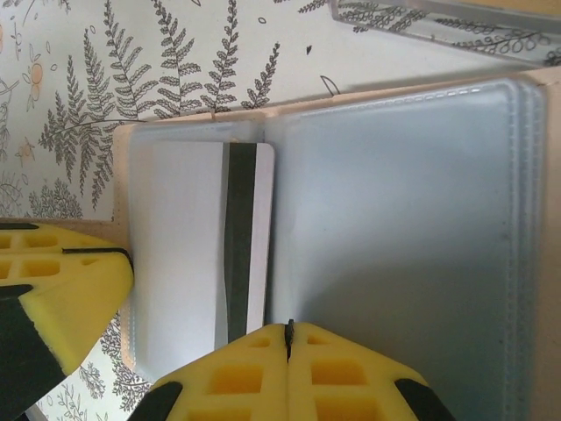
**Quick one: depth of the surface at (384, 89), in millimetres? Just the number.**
86

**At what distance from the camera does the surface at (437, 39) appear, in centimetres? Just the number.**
7.8

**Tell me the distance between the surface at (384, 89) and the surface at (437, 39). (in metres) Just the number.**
0.016

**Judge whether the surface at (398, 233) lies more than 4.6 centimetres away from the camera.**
Yes.

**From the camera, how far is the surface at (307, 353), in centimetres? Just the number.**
7.2

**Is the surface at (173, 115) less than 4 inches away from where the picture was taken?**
No.

